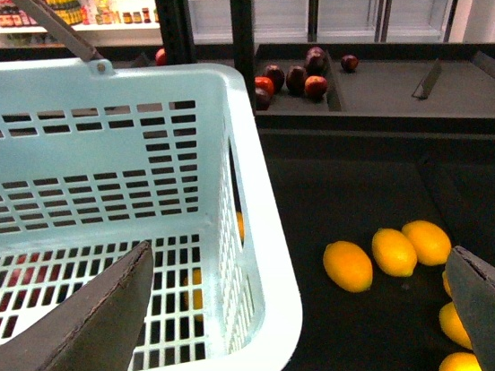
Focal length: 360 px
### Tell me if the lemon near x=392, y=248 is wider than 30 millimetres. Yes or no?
yes

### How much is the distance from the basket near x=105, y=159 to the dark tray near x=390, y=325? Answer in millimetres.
435 millimetres

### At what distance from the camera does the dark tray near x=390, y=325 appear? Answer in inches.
19.9 inches

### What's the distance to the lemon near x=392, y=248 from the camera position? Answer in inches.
22.3 inches

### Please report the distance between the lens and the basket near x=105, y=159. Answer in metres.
0.361 metres

